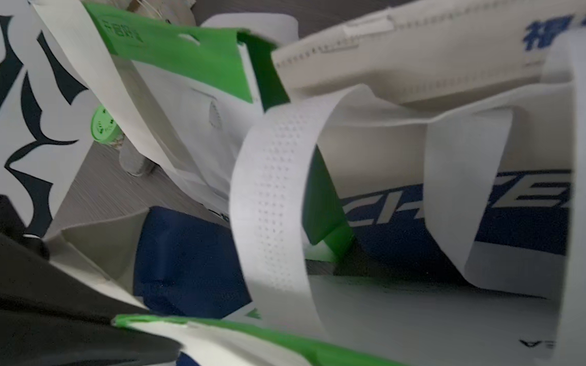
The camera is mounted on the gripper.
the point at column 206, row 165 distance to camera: 25.1 cm
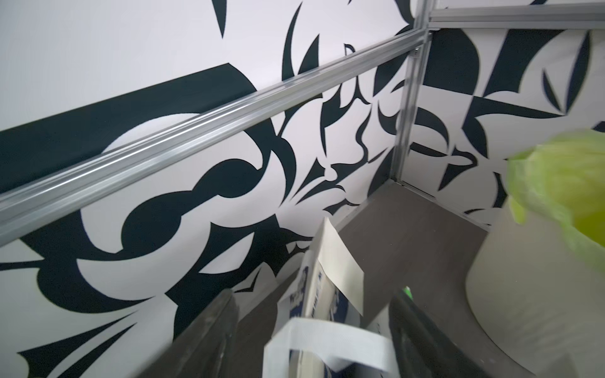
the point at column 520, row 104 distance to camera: 45.5 cm
